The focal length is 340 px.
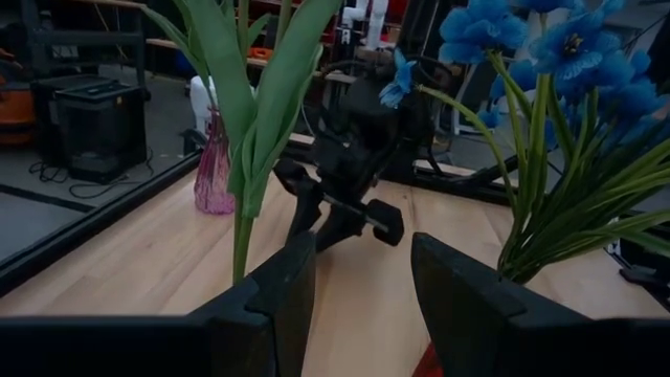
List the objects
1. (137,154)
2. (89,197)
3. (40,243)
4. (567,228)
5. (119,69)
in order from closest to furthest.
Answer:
(567,228) → (40,243) → (89,197) → (137,154) → (119,69)

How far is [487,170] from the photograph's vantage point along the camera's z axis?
662 mm

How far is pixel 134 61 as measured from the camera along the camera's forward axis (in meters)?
3.410

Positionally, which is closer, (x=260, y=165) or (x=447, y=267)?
(x=447, y=267)

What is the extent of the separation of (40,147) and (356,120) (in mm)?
2504

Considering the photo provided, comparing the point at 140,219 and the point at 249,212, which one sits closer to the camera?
the point at 249,212

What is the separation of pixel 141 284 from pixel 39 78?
2647 mm

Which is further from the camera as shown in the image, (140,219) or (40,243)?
(140,219)

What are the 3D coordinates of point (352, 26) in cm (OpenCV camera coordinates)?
(10.3, -114.5, 235.0)

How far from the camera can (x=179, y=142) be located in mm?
2664

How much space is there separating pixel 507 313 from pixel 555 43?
5.76 inches

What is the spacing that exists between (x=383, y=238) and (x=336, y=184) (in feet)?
0.284

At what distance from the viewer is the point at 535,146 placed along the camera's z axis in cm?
18.6

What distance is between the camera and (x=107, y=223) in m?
0.412

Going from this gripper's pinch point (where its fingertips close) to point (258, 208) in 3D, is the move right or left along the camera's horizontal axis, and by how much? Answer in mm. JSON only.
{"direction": "left", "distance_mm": 46}

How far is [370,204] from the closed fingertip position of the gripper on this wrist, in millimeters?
277

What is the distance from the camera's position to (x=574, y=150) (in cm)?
18.7

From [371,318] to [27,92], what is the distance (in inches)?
103.16

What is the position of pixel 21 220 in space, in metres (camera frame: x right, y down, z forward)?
(-1.508, 0.140, 1.600)

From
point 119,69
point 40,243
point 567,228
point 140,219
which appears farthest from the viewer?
point 119,69

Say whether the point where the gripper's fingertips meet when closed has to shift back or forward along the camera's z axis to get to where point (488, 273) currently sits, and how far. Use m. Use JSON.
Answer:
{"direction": "back", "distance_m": 0.033}

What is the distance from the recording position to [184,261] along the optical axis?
0.383 metres

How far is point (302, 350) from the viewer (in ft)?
0.275

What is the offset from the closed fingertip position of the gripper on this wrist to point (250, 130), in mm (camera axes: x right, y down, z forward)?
(-49, -47, 44)

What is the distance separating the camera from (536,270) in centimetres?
23.0

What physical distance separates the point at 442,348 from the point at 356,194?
0.323 metres

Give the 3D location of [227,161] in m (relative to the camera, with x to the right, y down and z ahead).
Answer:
(-0.149, -0.040, 0.460)
